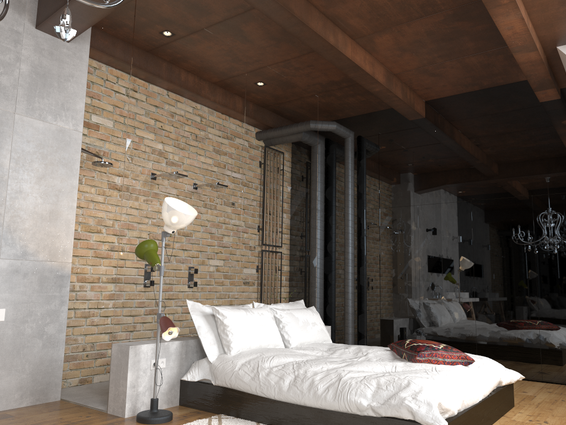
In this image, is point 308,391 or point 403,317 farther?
point 403,317

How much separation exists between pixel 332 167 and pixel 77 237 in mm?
3746

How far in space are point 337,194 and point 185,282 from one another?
3295 millimetres

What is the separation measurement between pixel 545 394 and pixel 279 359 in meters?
2.70

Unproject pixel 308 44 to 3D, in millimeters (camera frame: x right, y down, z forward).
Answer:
(231, -1541, 4541)

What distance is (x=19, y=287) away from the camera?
3782 mm

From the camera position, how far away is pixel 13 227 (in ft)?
12.4

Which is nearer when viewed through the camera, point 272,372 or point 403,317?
point 272,372

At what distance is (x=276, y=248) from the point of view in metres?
5.40

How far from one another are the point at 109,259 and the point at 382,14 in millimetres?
3482

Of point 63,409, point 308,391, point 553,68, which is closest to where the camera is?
point 308,391

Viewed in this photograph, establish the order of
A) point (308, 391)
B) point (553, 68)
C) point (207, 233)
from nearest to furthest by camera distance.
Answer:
point (308, 391)
point (207, 233)
point (553, 68)

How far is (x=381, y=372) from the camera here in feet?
10.8

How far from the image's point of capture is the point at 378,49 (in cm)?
506

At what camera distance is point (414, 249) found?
6.25 metres

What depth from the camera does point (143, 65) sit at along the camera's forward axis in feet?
13.5

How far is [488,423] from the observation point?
3.42 meters

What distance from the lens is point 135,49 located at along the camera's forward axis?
4.05 meters

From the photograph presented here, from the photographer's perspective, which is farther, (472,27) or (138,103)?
(472,27)

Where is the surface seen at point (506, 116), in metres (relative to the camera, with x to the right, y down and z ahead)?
(2.63, -1.13, 5.79)

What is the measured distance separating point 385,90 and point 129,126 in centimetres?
295

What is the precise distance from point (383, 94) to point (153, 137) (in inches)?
111

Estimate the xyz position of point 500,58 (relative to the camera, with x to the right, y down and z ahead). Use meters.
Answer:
(2.30, -1.62, 5.21)
